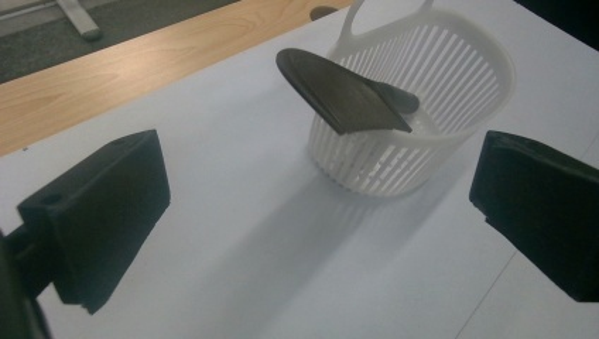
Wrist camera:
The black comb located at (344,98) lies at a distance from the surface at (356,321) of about 0.15m.
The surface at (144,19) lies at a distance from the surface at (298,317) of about 1.54m.
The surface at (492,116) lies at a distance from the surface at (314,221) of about 0.13m.
